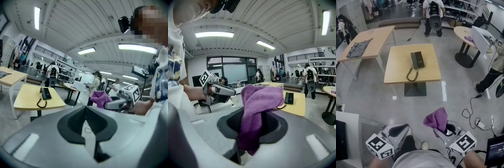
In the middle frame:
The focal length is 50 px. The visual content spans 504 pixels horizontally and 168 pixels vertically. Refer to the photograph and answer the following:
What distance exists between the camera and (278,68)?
226.09 inches

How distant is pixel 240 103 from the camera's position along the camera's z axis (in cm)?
209.1

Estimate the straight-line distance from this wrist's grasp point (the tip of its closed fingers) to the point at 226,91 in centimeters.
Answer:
12.1

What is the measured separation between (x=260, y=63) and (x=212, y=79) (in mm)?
4166

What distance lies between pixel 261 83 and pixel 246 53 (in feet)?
8.122

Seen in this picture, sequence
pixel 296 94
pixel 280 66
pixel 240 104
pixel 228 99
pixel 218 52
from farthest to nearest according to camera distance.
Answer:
pixel 280 66 → pixel 218 52 → pixel 240 104 → pixel 296 94 → pixel 228 99

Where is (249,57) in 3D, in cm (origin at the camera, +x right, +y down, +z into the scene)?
(-17.6, -212.3, 370.1)

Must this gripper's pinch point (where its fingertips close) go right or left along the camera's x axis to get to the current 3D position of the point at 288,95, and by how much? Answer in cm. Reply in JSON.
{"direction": "right", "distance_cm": 53.5}

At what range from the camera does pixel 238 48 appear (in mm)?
2644

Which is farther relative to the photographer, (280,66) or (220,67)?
(280,66)

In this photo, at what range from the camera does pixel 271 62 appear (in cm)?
472.6

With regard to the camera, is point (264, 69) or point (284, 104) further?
point (264, 69)

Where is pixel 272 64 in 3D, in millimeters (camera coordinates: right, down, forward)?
(2152, -2019, 4792)

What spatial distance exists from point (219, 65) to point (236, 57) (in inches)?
51.69

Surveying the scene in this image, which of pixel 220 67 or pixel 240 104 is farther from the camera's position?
pixel 220 67

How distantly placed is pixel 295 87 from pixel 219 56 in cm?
522.7

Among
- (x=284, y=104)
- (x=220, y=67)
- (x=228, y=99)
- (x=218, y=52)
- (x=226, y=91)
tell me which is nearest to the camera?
(x=226, y=91)

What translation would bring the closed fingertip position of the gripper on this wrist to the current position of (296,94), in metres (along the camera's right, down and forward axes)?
(0.795, 0.149, 0.597)

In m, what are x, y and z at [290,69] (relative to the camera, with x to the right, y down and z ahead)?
(6.737, -2.522, 7.099)

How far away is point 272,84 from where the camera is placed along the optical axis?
64.89 inches

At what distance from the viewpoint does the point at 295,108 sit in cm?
43.3

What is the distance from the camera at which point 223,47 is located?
214.2 centimetres

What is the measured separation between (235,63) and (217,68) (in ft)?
3.945

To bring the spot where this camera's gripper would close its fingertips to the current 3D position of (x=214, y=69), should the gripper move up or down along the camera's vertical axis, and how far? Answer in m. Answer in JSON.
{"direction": "up", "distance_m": 0.911}

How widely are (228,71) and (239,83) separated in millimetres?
1079

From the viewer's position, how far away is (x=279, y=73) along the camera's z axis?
18.865 feet

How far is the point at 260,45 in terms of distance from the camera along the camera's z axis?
2441mm
